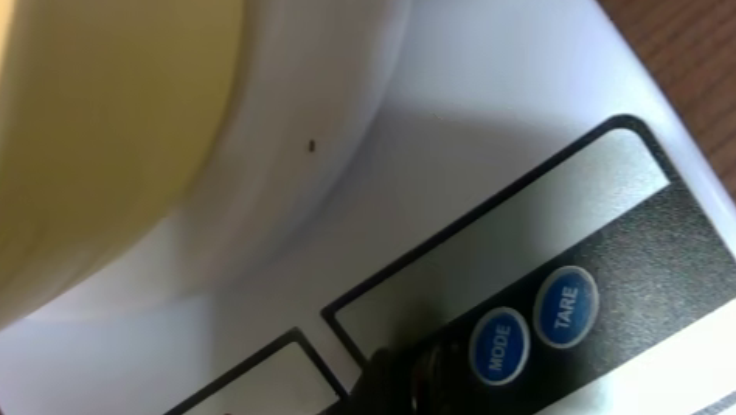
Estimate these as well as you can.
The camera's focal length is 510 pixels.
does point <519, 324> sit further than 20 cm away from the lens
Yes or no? no
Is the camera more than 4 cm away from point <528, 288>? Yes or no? yes
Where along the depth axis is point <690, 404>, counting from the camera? 8.5 cm
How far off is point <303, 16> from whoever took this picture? 7.9 cm
